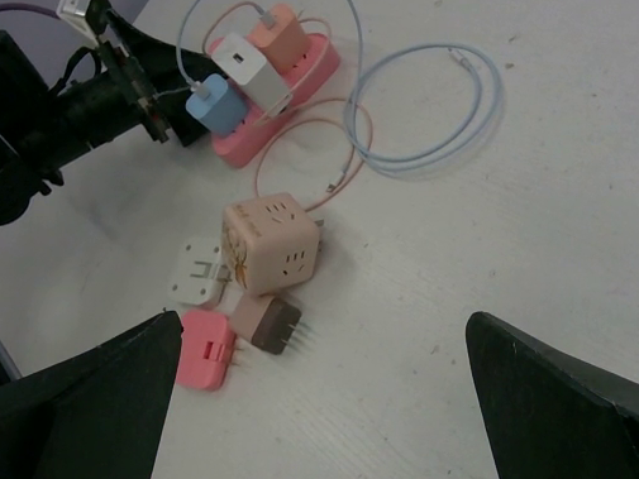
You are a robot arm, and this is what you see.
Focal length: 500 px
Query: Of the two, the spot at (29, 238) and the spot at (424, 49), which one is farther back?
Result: spot at (29, 238)
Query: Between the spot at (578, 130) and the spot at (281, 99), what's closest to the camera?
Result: spot at (578, 130)
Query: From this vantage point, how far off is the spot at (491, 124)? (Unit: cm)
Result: 38.1
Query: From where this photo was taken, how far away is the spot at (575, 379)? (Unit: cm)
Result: 8.9
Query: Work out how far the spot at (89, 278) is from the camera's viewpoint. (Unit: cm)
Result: 54.8
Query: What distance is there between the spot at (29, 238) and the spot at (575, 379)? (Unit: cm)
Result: 69.6
